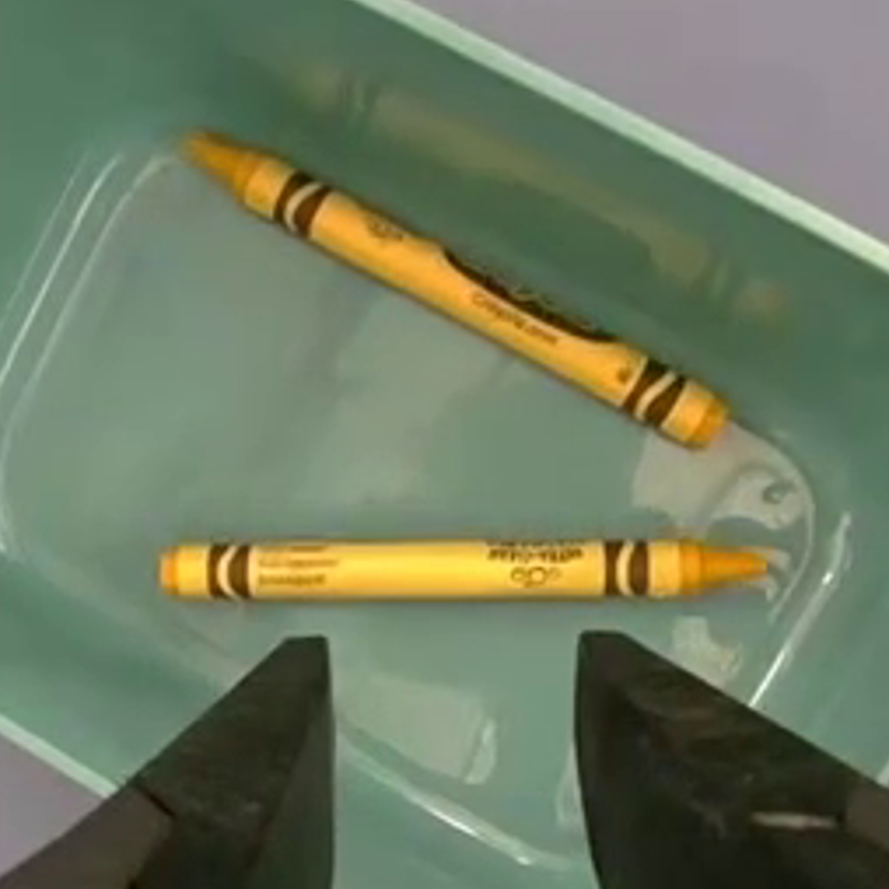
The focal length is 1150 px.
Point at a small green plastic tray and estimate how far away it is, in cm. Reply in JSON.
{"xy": [124, 383], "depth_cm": 19.0}
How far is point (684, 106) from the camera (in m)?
0.175
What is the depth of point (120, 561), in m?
0.191
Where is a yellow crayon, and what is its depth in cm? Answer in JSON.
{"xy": [631, 379], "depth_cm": 17.0}
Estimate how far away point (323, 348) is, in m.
0.184
